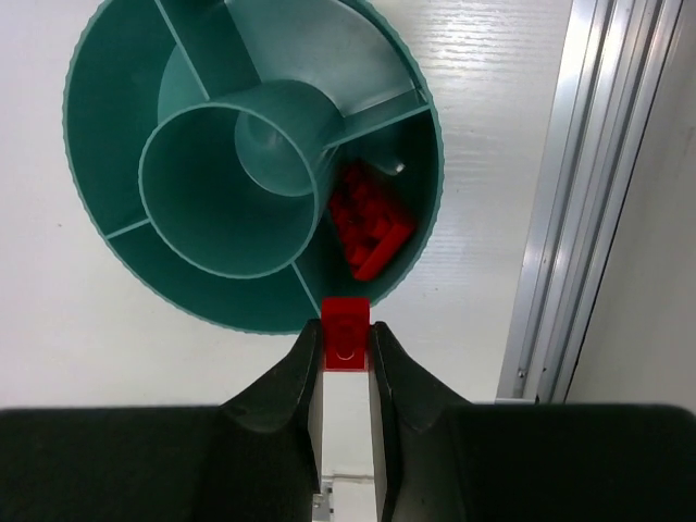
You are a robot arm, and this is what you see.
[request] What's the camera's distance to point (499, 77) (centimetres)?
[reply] 22.7 centimetres
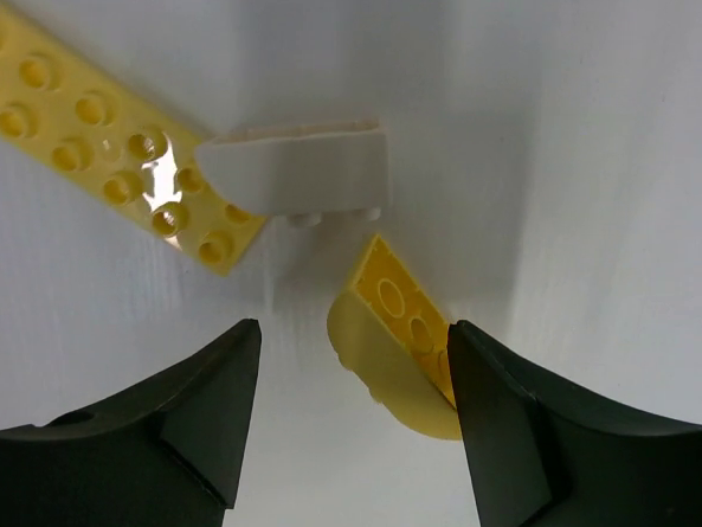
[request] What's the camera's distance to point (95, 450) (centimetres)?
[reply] 5.8 centimetres
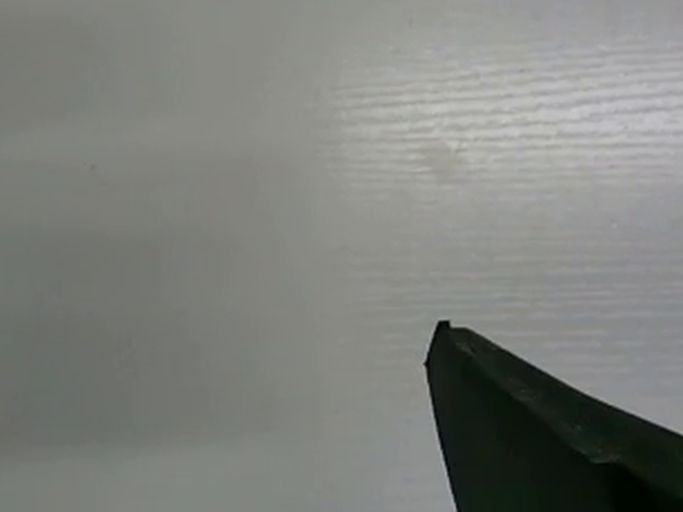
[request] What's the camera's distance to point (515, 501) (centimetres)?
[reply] 11.5 centimetres
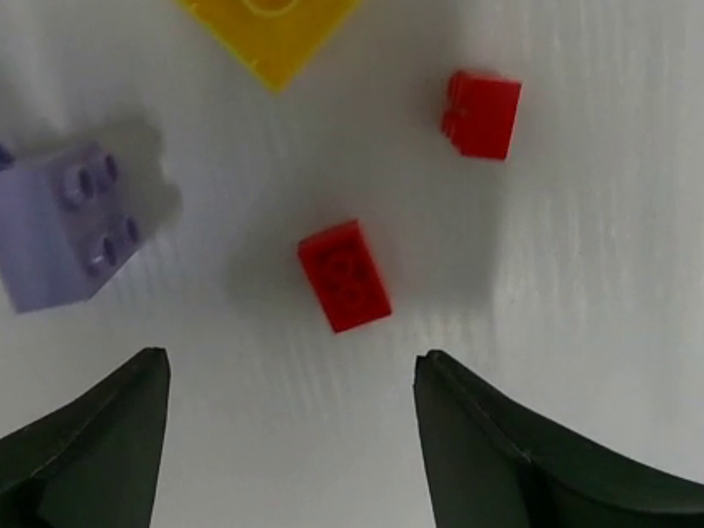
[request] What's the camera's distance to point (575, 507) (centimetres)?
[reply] 6.7 centimetres
